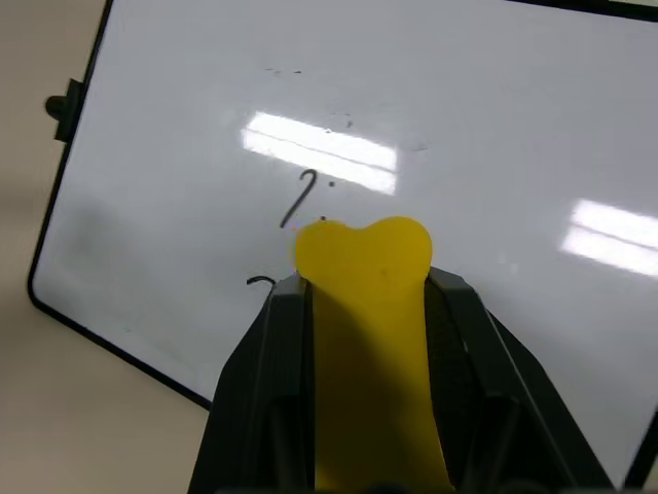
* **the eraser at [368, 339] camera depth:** 9 centimetres.
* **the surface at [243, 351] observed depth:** 7 centimetres.
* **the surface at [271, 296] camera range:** 8 centimetres.
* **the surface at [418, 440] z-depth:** 8 centimetres.
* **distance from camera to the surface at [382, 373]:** 9 centimetres.
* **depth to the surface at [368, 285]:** 9 centimetres.
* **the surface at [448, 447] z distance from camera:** 7 centimetres.
